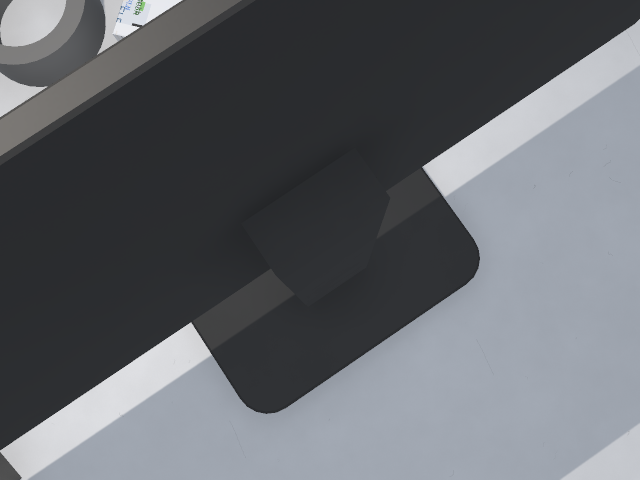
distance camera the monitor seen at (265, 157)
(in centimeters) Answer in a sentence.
I'd estimate 22.4 cm.
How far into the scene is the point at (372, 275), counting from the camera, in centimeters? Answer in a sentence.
That's 54.3 cm.
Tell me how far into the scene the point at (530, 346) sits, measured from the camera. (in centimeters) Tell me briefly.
54.2 cm.
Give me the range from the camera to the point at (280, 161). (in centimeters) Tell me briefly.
Somewhere near 23.9 cm.
